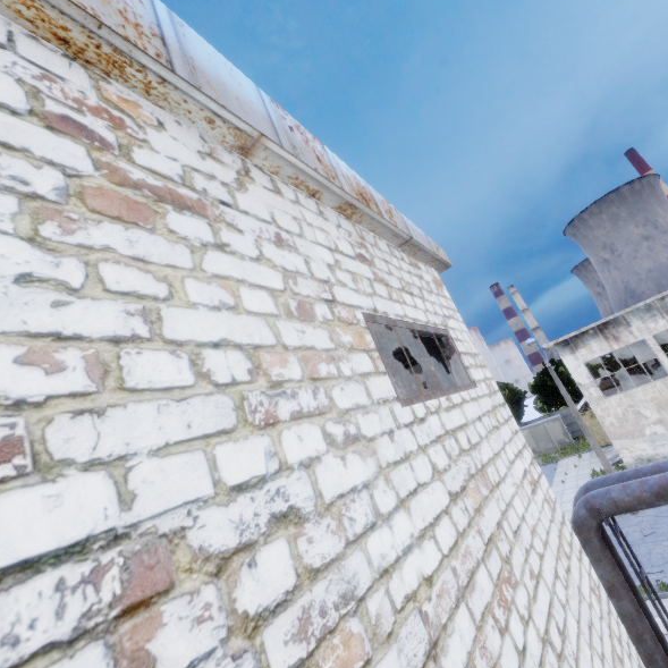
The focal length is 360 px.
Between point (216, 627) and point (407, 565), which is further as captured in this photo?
point (407, 565)

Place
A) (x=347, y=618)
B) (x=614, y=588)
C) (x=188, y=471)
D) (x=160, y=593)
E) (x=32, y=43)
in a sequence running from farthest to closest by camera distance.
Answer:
(x=614, y=588) → (x=32, y=43) → (x=347, y=618) → (x=188, y=471) → (x=160, y=593)

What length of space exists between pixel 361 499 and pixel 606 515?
8.85 m

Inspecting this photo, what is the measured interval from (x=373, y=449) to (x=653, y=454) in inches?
1111

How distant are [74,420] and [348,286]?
283 cm

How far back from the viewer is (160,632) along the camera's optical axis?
1.28 metres

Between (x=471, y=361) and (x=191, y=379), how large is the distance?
5.45m

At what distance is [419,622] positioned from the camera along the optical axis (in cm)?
226

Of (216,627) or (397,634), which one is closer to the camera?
(216,627)

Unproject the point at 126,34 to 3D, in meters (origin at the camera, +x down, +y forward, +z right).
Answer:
(-1.92, 2.31, -1.32)

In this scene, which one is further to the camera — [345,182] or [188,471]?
[345,182]

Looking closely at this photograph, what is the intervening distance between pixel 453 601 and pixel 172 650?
2.11 m

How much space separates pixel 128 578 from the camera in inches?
50.5

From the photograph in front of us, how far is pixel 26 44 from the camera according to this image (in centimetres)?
204

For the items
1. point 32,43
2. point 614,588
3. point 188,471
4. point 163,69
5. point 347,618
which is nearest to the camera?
point 188,471

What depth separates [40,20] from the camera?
2.08 m

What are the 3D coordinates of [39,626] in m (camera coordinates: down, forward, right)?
(0.83, 1.08, -0.84)

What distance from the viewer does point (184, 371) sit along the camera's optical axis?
183 cm

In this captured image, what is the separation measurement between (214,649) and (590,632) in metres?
5.32

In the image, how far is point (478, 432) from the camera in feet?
15.7

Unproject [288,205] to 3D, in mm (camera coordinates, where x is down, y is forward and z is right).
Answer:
(-1302, 3648, -456)

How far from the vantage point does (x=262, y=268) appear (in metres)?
2.78

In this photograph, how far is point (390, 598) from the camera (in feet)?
7.13
